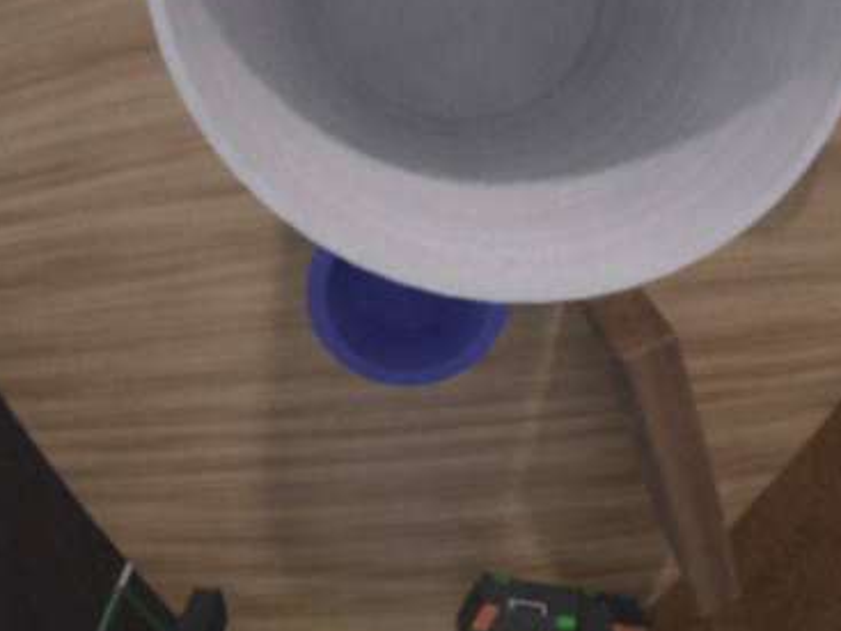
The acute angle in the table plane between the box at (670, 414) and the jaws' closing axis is 66 degrees.
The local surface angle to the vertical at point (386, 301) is 90 degrees.
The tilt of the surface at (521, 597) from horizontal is 90 degrees.
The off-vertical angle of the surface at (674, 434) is 90 degrees.
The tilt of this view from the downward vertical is 24 degrees.
